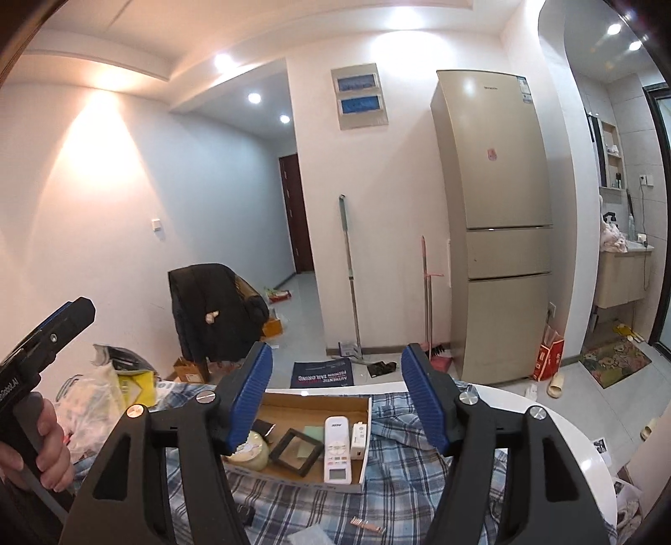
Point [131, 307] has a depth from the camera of one hundred forty-seven centimetres.
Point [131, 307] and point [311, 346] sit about one hundred fifty-three centimetres from each other.
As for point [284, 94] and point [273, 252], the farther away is point [273, 252].
